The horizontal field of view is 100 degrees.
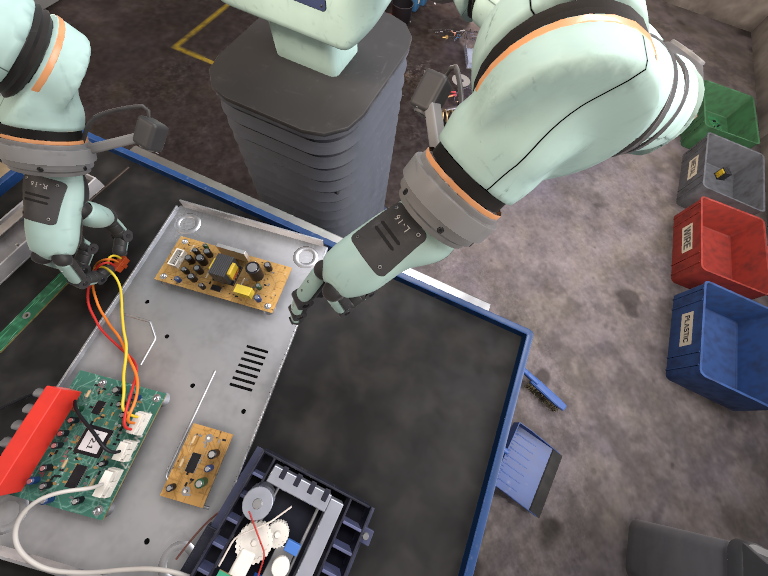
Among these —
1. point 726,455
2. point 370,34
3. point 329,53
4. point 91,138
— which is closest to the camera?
point 91,138

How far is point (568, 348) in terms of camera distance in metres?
1.43

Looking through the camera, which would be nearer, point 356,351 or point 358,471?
point 358,471

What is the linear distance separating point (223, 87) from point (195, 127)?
54.40 inches

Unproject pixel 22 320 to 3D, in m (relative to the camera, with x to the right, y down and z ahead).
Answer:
(-0.389, 0.035, 0.345)

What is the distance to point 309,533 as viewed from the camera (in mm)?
289

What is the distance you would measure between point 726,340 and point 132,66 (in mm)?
3421

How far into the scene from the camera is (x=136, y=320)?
0.35 meters

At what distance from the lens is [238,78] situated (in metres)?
0.62

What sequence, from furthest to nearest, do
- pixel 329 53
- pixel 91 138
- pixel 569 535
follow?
pixel 569 535, pixel 329 53, pixel 91 138

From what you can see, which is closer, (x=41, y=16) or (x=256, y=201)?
(x=41, y=16)

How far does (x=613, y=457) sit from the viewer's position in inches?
49.95

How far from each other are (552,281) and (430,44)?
1.82 metres

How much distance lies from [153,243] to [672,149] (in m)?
2.78

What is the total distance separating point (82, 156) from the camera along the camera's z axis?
0.28 meters

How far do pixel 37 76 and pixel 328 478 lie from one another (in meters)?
0.41

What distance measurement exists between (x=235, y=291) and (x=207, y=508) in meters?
0.21

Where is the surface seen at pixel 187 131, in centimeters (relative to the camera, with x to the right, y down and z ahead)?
(-103.2, -82.2, 168.5)

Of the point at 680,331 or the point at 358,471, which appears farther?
the point at 680,331

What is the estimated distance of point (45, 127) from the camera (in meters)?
0.26

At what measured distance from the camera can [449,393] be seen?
0.36m

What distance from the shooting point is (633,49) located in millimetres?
117

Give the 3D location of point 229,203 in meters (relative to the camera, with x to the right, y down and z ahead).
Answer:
(-0.205, -0.112, 0.427)
